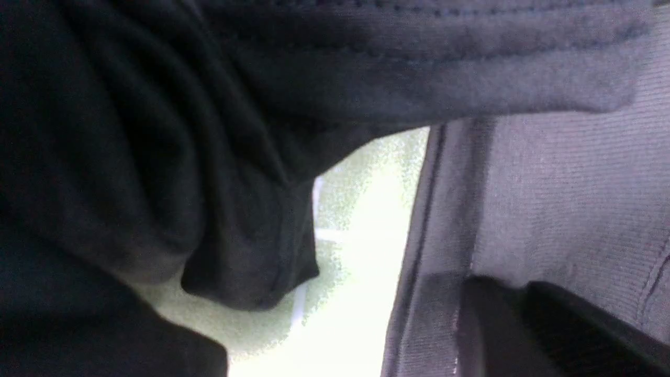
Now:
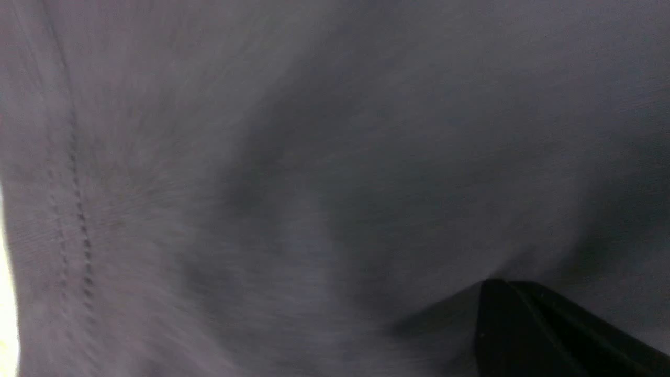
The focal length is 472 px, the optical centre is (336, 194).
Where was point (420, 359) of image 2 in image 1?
out of view
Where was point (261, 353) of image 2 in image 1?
out of view
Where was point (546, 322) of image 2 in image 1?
on the gripper
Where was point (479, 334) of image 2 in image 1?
on the gripper
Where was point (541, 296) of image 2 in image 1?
on the gripper
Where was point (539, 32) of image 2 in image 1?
out of view
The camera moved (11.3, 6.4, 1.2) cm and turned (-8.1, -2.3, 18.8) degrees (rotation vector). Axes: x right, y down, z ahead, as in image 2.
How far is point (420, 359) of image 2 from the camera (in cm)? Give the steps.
Match in image 1: out of view, so can't triangulate
Estimated depth ≈ 12.5 cm
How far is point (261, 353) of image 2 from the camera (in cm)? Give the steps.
Match in image 1: out of view, so can't triangulate
Estimated depth ≈ 12.6 cm
